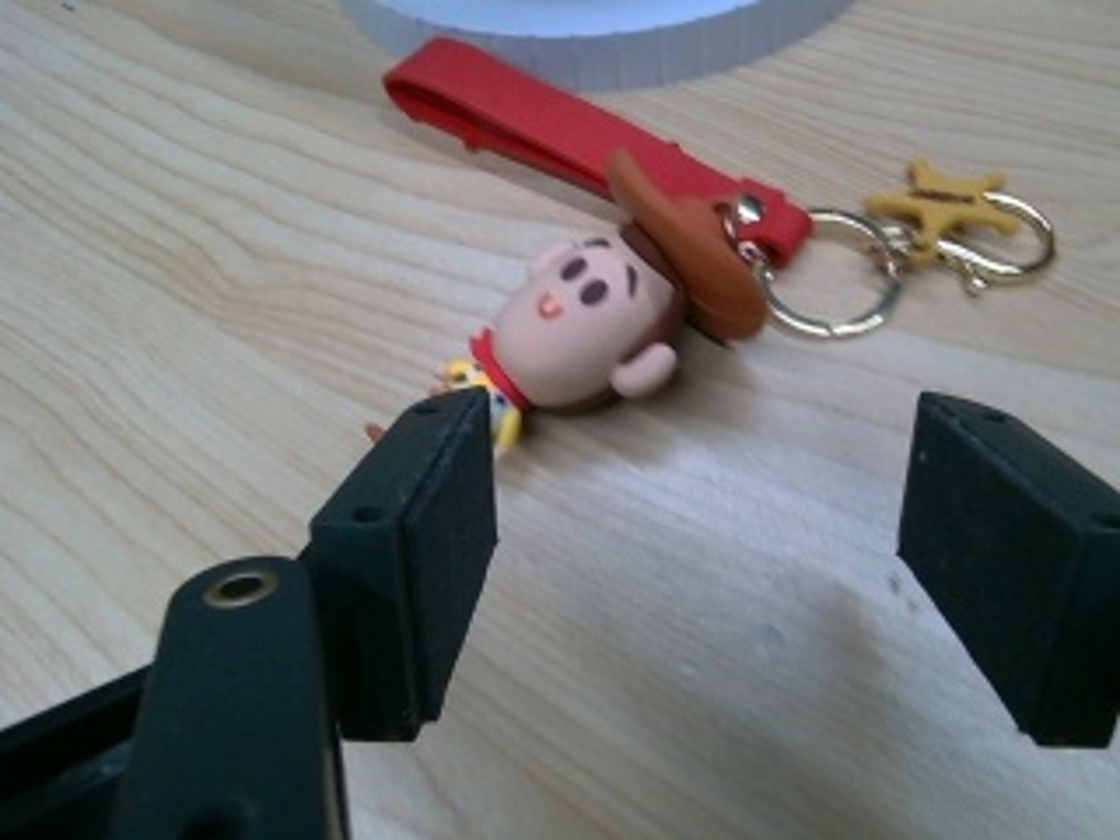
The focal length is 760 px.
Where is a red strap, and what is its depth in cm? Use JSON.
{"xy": [547, 117], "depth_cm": 16.9}
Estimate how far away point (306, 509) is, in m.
0.135
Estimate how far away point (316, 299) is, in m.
0.160
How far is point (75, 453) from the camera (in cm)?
14.4
